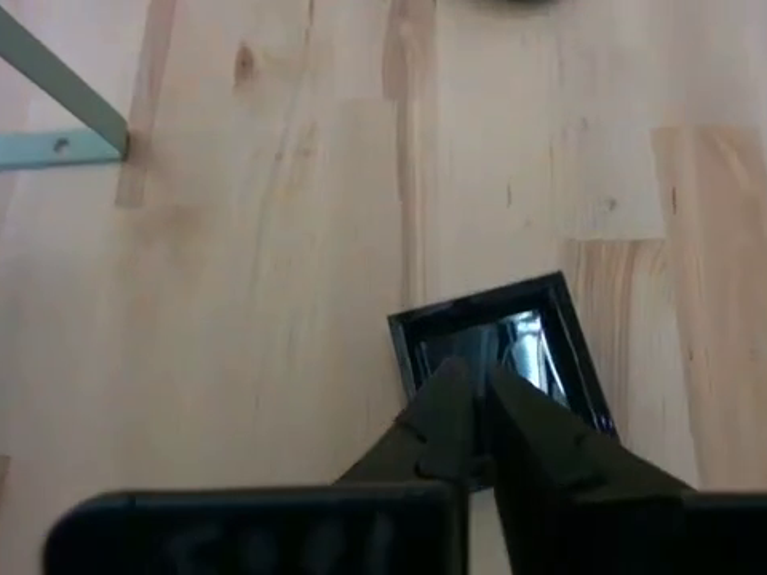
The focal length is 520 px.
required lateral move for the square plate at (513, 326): right
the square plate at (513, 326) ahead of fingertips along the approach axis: 6.9 centimeters
